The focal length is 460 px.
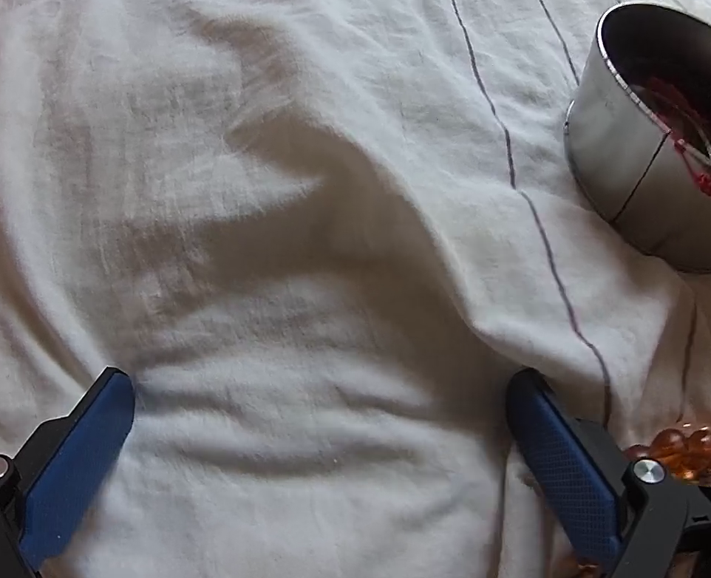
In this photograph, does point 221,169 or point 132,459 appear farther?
point 221,169

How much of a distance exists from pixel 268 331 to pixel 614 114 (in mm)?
119

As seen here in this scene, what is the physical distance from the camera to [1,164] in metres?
0.11

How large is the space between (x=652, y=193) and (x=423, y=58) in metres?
0.09

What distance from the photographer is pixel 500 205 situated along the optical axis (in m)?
0.12

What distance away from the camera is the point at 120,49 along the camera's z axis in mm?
135

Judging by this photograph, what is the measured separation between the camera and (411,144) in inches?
4.94

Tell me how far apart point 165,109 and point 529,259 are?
0.12 metres

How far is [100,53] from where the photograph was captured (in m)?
0.13

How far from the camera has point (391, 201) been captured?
0.10 m

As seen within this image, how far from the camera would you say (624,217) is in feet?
0.44

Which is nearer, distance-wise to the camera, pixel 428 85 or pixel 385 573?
pixel 385 573

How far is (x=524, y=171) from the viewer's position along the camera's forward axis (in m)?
0.14

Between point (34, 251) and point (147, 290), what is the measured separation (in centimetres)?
4.0

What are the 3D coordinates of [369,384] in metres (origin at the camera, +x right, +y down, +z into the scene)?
(0.003, 0.022, 0.103)

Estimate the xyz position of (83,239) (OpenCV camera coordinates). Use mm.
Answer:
(-76, -13, 111)

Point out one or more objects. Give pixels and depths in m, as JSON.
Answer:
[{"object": "round metal tin", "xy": [691, 134], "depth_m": 0.141}, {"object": "white striped duvet", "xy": [247, 208], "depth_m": 0.112}]
